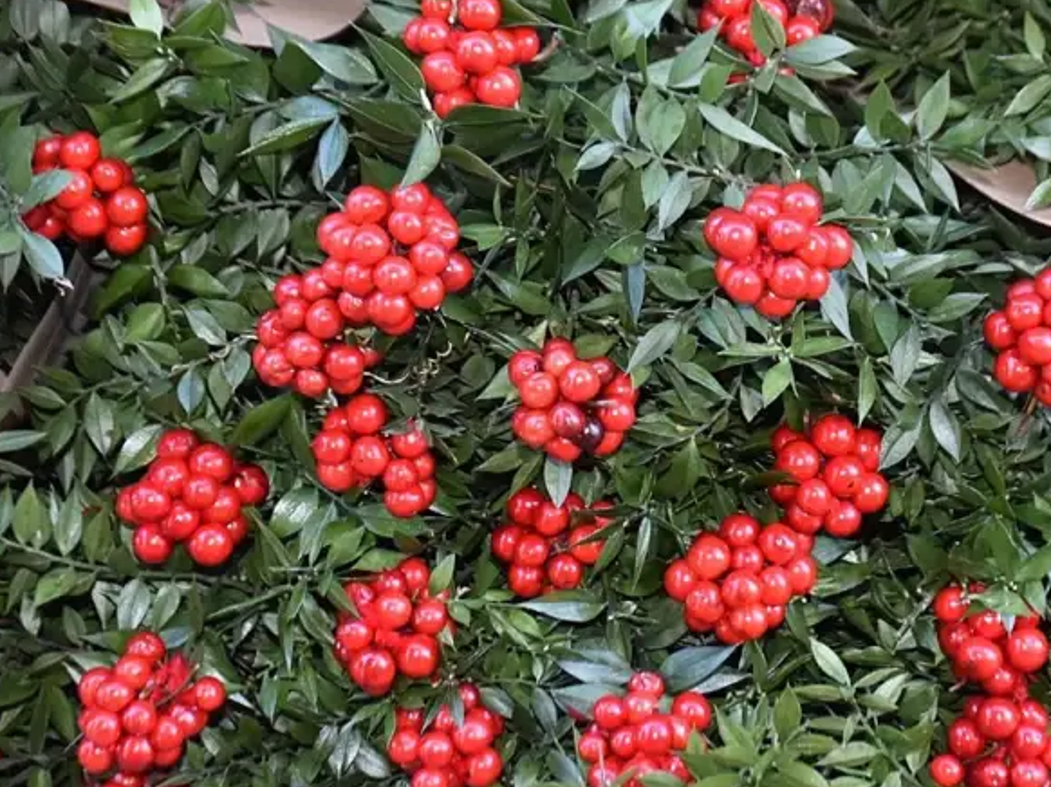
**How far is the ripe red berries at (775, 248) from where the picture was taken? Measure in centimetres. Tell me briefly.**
46.0 cm from the camera.

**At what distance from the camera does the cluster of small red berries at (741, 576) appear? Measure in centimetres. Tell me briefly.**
It's 49.0 cm away.

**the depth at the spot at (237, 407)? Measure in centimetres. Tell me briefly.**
51.7 cm, roughly.

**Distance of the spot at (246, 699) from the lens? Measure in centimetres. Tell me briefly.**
It's roughly 51.1 cm from the lens.

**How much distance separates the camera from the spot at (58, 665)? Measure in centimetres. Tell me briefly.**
About 51.9 cm from the camera.

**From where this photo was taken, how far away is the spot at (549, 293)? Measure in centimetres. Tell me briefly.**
That's 49.3 cm.

